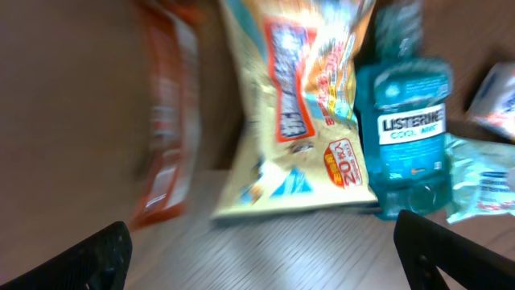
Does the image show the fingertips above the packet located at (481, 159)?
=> No.
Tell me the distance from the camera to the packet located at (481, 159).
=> 22.2 cm.
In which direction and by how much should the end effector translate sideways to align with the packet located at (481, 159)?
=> Right: 19.4 cm.
